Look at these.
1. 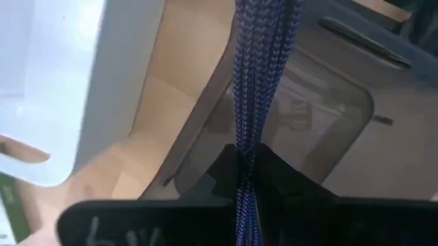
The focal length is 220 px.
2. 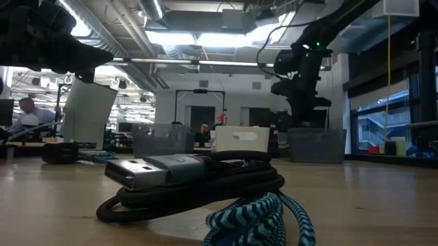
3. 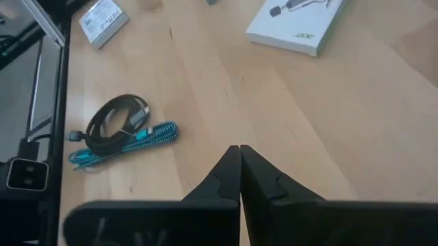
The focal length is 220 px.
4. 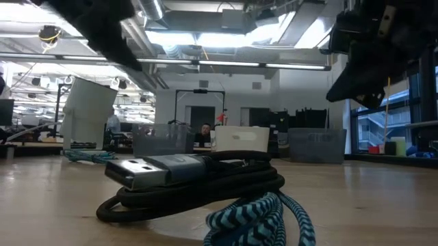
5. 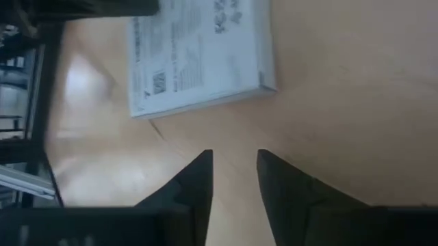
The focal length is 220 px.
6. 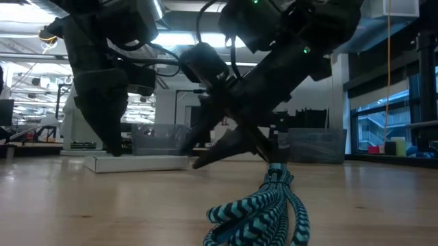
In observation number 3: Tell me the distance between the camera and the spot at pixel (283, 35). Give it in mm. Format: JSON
{"answer_mm": 236}
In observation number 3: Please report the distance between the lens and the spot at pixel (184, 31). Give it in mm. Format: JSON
{"answer_mm": 336}
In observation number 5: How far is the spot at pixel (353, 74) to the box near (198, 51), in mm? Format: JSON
{"answer_mm": 87}
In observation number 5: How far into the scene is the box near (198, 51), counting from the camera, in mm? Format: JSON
{"answer_mm": 138}
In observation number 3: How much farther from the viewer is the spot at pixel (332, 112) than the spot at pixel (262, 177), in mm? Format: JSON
{"answer_mm": 124}
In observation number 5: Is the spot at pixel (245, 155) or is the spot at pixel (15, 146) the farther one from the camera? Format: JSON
{"answer": "spot at pixel (15, 146)"}
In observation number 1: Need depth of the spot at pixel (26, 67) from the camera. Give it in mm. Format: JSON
{"answer_mm": 207}
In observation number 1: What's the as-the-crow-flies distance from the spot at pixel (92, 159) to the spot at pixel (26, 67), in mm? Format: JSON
{"answer_mm": 122}
